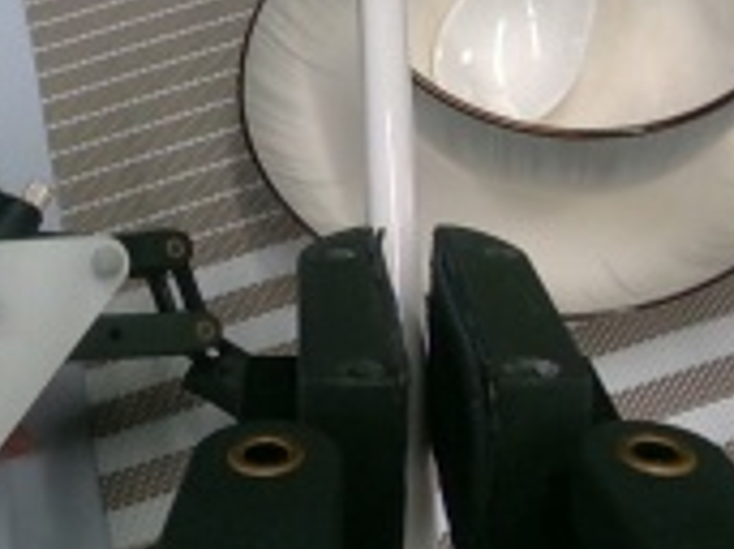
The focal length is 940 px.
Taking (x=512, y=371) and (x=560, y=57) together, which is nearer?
(x=512, y=371)

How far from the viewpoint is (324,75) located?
0.311 m

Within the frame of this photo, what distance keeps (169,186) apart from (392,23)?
204 mm

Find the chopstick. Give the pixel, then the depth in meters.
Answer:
(379, 19), 0.122 meters

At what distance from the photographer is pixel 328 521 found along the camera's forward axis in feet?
0.210

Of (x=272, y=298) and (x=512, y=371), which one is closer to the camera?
(x=512, y=371)

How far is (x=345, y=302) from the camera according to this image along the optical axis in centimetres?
8.9

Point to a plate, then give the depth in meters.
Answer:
(731, 199), 0.273 meters

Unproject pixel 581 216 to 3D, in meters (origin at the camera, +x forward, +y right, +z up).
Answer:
(0.283, 0.064, 0.018)

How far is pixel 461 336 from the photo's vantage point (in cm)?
8.5

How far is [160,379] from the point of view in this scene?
28.0cm

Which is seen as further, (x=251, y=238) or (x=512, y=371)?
(x=251, y=238)

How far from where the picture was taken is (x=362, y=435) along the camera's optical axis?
78 mm

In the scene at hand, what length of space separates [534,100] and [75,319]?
0.166 meters

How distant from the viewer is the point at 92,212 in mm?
312

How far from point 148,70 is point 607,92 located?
163 mm

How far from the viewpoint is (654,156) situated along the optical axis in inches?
8.96

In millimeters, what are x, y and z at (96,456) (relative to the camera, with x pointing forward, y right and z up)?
(271, -79, -53)

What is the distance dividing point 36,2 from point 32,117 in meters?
0.057
